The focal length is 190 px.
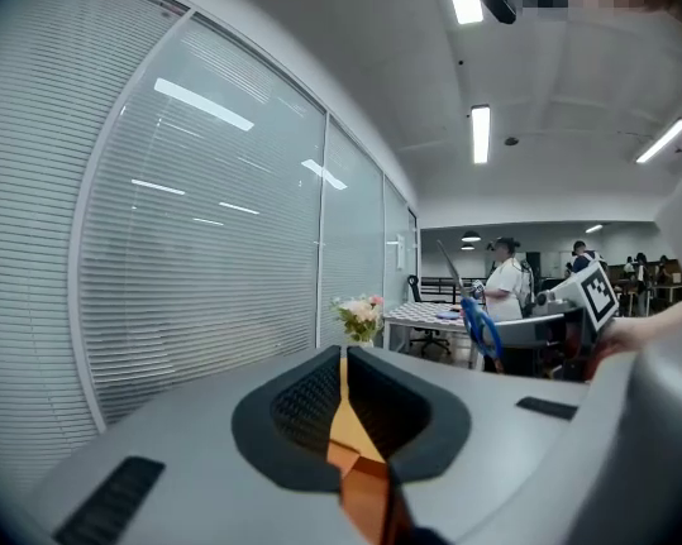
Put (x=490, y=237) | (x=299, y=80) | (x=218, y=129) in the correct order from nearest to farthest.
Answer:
1. (x=218, y=129)
2. (x=299, y=80)
3. (x=490, y=237)

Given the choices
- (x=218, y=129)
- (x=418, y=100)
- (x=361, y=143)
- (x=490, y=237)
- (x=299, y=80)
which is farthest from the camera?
(x=490, y=237)

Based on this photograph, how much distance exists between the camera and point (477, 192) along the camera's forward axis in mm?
3252

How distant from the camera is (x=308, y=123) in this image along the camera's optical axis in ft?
3.330

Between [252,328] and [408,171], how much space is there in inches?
137.97

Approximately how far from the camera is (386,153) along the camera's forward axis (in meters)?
2.218

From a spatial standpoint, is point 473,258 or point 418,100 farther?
point 473,258

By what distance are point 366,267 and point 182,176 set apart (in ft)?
4.845

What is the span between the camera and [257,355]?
834mm

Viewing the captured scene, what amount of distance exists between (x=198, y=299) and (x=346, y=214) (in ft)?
3.710

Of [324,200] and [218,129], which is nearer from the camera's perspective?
[218,129]

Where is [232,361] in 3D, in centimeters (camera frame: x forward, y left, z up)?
(72.7, 46.5, -39.1)

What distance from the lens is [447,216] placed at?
142.20 inches

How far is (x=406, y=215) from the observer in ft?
9.813

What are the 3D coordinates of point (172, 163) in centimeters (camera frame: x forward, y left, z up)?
(47.7, 59.9, 37.5)

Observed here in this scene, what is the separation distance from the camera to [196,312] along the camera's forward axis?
1.995 feet

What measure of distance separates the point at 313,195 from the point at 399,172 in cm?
218.1

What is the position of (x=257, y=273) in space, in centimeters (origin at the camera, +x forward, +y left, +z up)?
(82.6, 37.9, -1.0)

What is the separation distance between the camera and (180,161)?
49.7 centimetres

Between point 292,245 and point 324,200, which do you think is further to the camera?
point 324,200

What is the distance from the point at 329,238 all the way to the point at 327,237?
28 mm

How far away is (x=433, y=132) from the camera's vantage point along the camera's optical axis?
8.450ft

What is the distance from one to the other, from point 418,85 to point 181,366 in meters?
3.379
